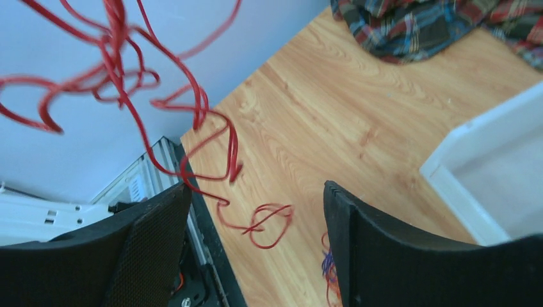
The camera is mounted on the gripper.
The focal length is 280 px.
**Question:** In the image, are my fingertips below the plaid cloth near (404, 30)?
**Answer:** yes

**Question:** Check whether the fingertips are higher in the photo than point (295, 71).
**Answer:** no

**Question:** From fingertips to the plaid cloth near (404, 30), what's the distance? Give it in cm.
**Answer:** 41.7

